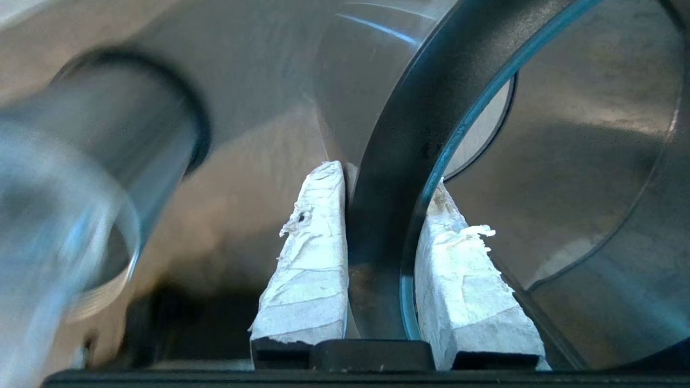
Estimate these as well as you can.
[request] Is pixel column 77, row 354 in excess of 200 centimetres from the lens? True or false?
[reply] False
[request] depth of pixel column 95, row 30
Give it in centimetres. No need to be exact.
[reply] 50 centimetres or so.
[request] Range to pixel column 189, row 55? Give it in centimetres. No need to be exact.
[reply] Somewhere near 54 centimetres.
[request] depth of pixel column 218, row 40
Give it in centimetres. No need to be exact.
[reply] It's roughly 53 centimetres from the lens.
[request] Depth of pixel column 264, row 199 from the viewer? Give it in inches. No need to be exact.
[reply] Approximately 26 inches.
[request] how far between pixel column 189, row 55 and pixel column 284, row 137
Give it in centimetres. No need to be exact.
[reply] They're about 19 centimetres apart.
